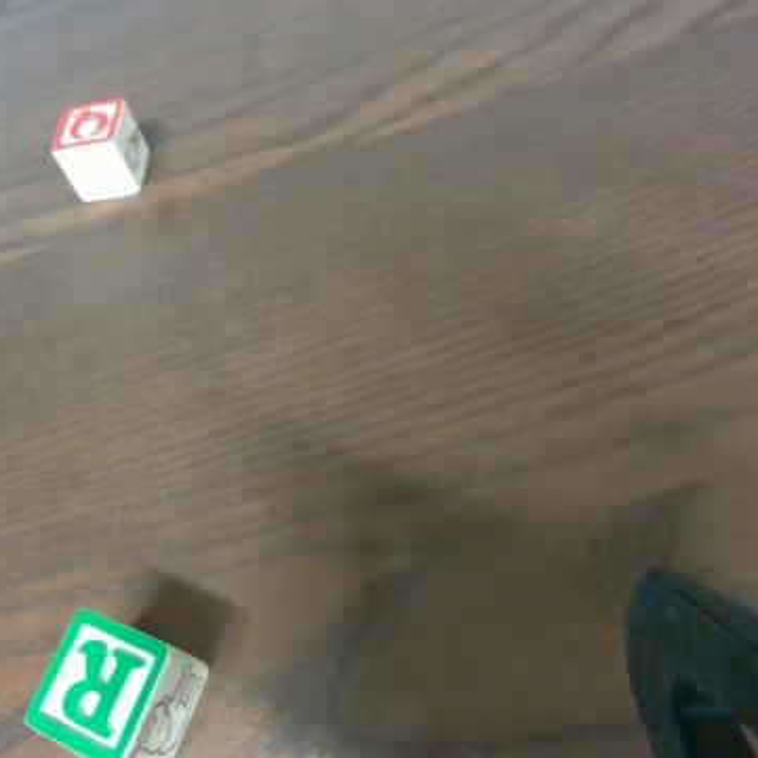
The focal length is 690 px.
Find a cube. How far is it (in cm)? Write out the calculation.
Location: (97, 148)
Opposite edges: (92, 104), (109, 199)
Size in the image = sqrt((109 - 92)**2 + (199 - 104)**2) = 97 px
True size ~ 4.1 cm
Depth = focal length * true size / size in the image = 690 * 4.1 / 97 = 29.2 cm
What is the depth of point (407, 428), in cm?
21.7
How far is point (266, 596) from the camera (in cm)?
19.9
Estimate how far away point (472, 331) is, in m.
0.23
